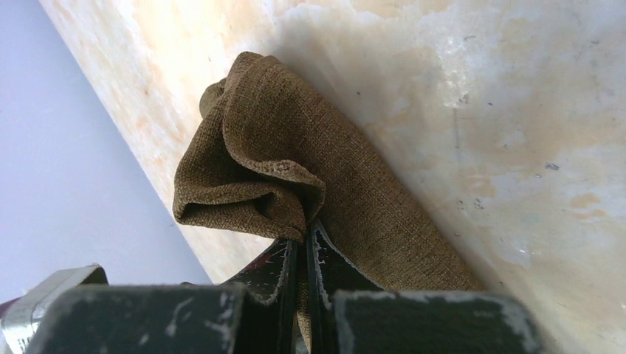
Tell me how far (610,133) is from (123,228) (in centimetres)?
63.7

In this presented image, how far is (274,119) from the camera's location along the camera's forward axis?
13.6cm

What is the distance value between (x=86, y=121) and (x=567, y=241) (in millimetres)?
646

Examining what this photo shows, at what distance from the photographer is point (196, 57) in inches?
8.31

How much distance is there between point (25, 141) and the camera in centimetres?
48.9

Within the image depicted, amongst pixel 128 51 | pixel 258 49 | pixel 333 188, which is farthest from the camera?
pixel 128 51

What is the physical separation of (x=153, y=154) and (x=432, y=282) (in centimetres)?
40.7

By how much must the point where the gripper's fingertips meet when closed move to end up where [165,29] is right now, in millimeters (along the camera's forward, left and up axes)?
(73, 100, 126)

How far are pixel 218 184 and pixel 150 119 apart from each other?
272 millimetres

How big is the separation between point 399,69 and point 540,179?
57 mm

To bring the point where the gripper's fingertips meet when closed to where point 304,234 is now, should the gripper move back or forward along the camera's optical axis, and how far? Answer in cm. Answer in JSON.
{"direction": "back", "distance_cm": 3.2}

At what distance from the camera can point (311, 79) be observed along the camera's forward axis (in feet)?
0.47

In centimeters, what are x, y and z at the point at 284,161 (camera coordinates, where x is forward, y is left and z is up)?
(12.5, 1.1, 0.7)

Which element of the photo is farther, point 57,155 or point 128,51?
point 57,155

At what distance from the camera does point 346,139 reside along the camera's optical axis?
0.441ft

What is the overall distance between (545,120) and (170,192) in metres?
0.47

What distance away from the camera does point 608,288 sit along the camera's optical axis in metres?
0.10

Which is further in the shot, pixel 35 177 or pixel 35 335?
pixel 35 177

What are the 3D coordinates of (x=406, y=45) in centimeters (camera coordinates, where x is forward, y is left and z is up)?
(10.5, -3.1, 4.4)

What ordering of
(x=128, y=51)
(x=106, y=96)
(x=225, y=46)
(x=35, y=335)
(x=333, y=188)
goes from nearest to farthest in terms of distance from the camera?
1. (x=35, y=335)
2. (x=333, y=188)
3. (x=225, y=46)
4. (x=128, y=51)
5. (x=106, y=96)

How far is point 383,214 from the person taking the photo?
13.3 cm

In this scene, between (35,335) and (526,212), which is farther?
(526,212)

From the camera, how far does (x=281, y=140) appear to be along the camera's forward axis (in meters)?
0.14

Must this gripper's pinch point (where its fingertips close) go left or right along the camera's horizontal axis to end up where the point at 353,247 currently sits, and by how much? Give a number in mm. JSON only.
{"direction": "right", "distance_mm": 22}

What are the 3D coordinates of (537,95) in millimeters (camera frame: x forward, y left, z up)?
(86, -61, 23)

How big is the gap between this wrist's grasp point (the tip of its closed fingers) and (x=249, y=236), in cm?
17.8

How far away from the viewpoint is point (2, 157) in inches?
18.65
